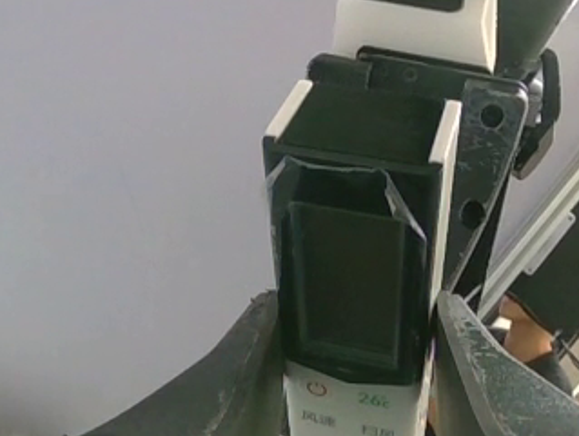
the spot at (480, 222) or the spot at (60, 386) in front: spot at (480, 222)
true distance the spot at (280, 129) to the spot at (331, 338) (meters): 0.041
the spot at (274, 79) z distance from camera (meters): 0.812
depth reading for the spot at (398, 160) (meters): 0.112
depth at the spot at (331, 338) (meters): 0.134
depth margin the spot at (518, 193) over the spot at (280, 129) (meters): 0.784
